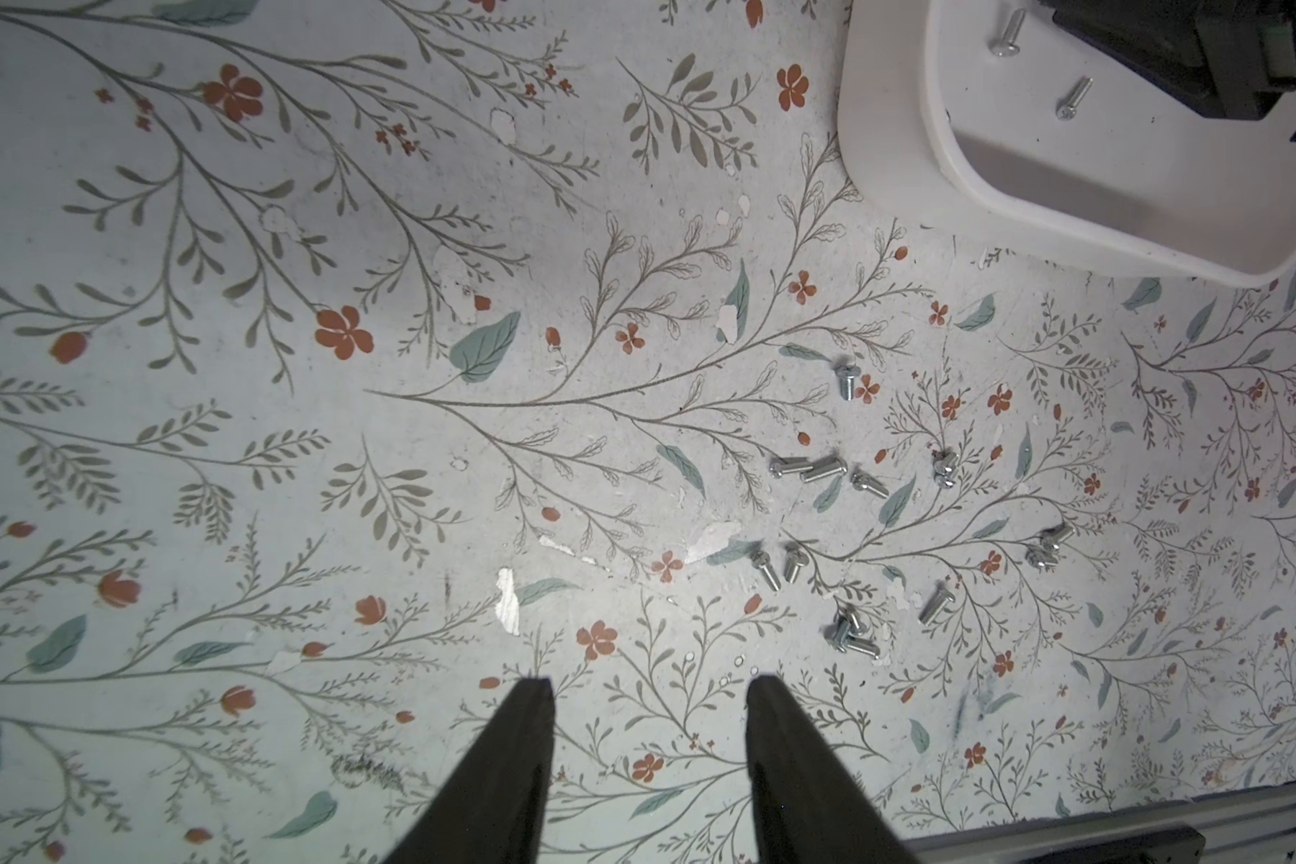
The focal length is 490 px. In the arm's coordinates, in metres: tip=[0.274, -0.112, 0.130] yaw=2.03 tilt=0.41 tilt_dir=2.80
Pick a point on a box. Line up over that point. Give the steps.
Box: at (1122, 201)
Spot straight below the gripper: (577, 497)
Error right in the picture ≈ 0.302 m
Error up in the picture ≈ 0.130 m
Picture right, in the arm's axes = (cos(yaw), sin(yaw)) = (cos(2.03), sin(2.03)) = (-0.443, 0.896)
Picture up, in the arm's axes = (-sin(yaw), cos(yaw)) = (-0.896, -0.443)
Move = error right × picture right + error up × picture up = 0.302 × (-0.443, 0.896) + 0.130 × (-0.896, -0.443) = (-0.250, 0.213) m
Target = tip + move = (0.274, -0.112) + (-0.250, 0.213) = (0.024, 0.101) m
Length of the move = √((-0.250)² + 0.213²) = 0.328 m
Lined up before the move (within 0.02 m)? 0.328 ≥ 0.02, so no
